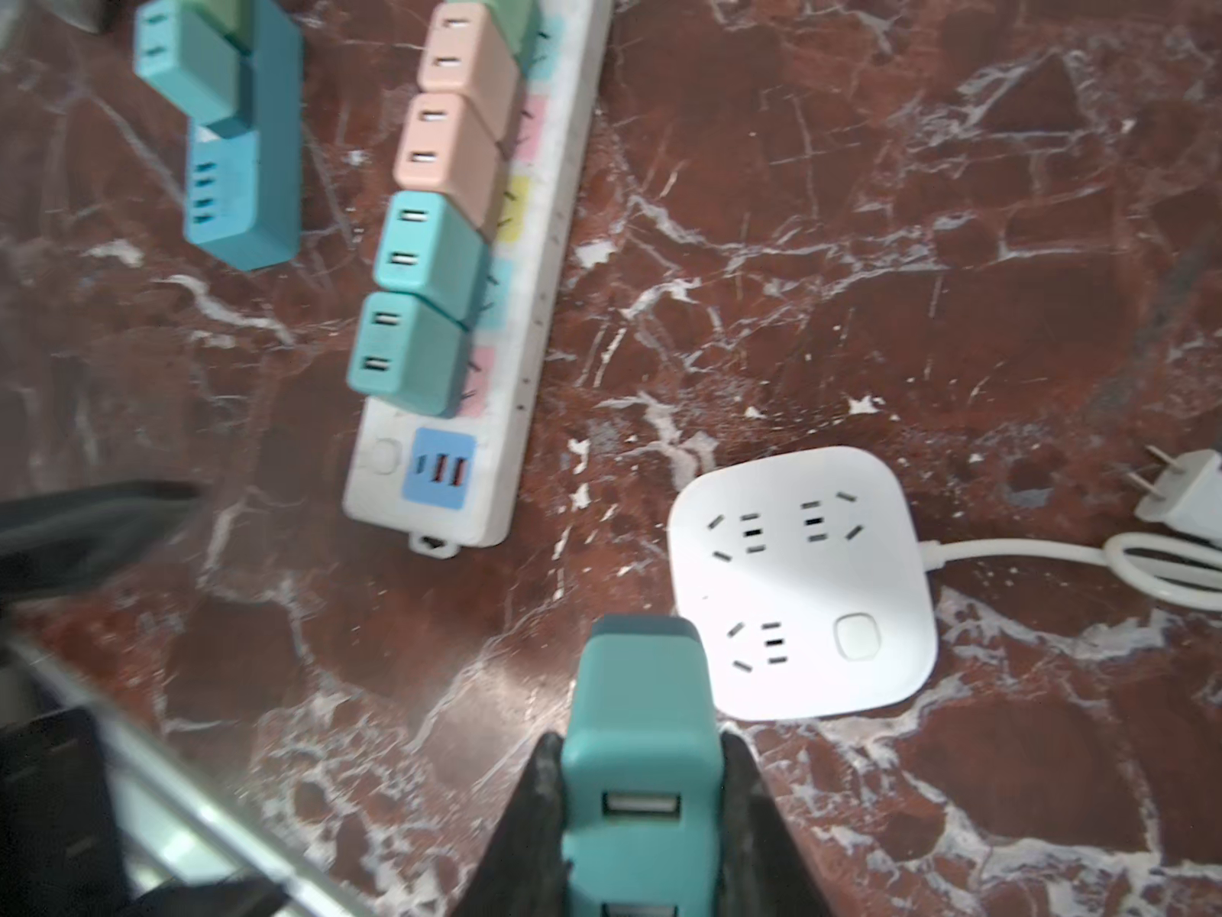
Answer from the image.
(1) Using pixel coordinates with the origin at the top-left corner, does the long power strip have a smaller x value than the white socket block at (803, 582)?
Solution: yes
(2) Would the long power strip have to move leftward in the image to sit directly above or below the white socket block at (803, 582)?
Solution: no
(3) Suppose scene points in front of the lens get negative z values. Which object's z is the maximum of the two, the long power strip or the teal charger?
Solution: the teal charger
